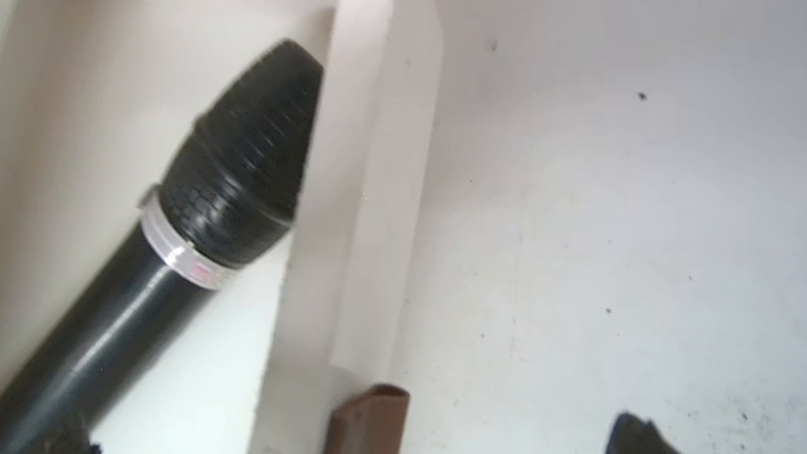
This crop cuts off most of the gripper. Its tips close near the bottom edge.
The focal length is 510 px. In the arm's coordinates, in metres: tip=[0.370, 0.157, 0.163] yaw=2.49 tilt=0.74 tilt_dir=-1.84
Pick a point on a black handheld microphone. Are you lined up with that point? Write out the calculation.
Black handheld microphone: pixel (177, 267)
Going straight down, the gripper lands at: (451, 340)
Offset right in the image ≈ -0.069 m
Offset up in the image ≈ 0.030 m
Image right, in the arm's axes = (cos(yaw), sin(yaw)) = (cos(2.49), sin(2.49)) = (-0.795, 0.606)
Image up, in the arm's axes = (-sin(yaw), cos(yaw)) = (-0.606, -0.795)
Move = offset right × image right + offset up × image up = -0.069 × (-0.795, 0.606) + 0.030 × (-0.606, -0.795) = (0.037, -0.066) m
Goal = tip + move = (0.370, 0.157) + (0.037, -0.066) = (0.407, 0.091) m
Distance to move = √(0.037² + (-0.066)²) = 0.076 m
Lined up (within 0.02 m)? 0.076 ≥ 0.02, so no
